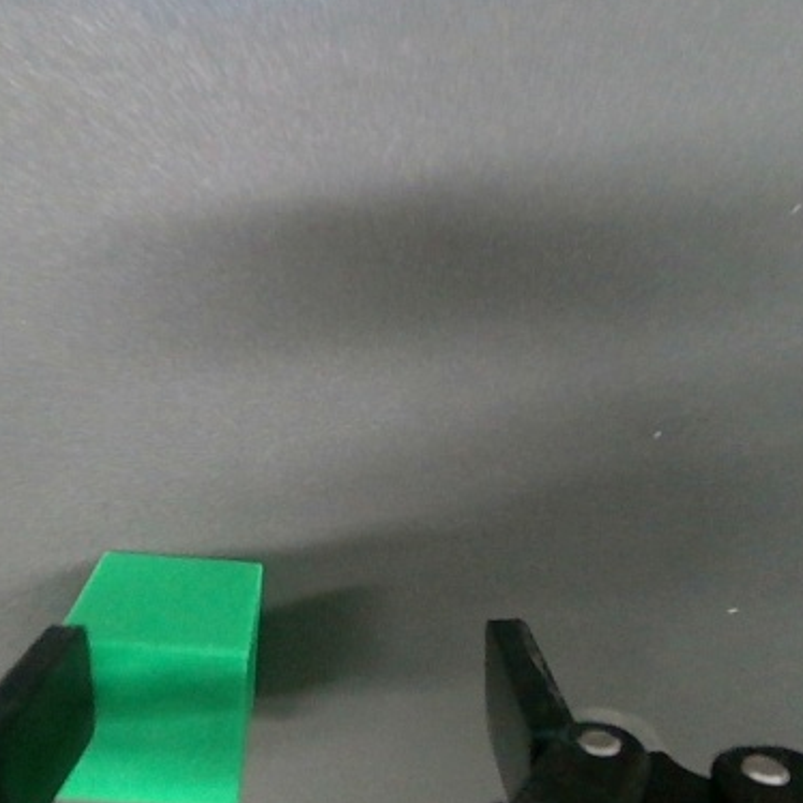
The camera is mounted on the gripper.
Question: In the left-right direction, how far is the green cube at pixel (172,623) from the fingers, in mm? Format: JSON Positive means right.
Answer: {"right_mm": -21}

